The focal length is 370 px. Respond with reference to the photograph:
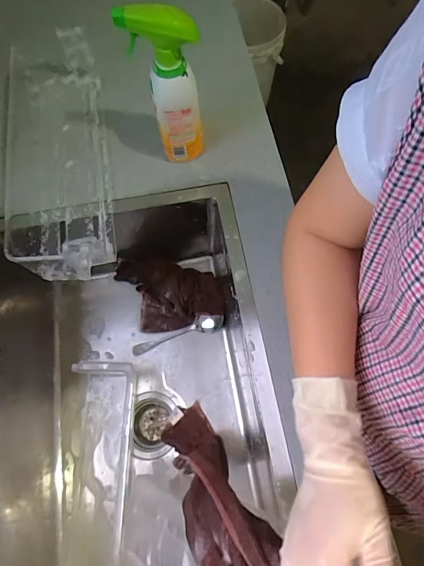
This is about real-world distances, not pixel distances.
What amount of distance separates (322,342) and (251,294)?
184 mm

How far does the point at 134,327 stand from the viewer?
2.403 ft

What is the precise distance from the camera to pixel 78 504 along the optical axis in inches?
25.25

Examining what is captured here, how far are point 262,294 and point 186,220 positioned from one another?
7.82 inches

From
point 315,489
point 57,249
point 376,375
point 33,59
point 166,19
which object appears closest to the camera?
point 315,489

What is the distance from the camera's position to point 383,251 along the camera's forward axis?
0.289 meters

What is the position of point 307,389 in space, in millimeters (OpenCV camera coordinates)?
(83, 93, 323)

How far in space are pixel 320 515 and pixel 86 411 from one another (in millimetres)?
507

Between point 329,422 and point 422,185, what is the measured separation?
19.3 cm

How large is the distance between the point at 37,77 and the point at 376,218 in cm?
65.2

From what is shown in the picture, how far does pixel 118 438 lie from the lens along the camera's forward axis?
66.2 cm

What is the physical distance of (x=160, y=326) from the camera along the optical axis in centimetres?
72.5

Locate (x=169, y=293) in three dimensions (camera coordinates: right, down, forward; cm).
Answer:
(-8.4, 1.9, 72.3)

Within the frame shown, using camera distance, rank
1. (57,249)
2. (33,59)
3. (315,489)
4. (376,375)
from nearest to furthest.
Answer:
(315,489) < (376,375) < (57,249) < (33,59)

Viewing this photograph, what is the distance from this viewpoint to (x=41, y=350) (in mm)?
713

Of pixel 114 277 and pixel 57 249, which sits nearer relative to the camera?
pixel 57 249

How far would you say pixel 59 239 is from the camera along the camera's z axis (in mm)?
561

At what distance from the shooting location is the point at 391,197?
248 millimetres

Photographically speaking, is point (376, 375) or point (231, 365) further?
point (231, 365)

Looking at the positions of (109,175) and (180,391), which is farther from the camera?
(180,391)

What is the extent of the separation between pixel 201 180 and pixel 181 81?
0.521 ft

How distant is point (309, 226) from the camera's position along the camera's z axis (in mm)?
350

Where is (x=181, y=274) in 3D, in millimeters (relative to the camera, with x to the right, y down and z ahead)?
(-60, -18, 728)
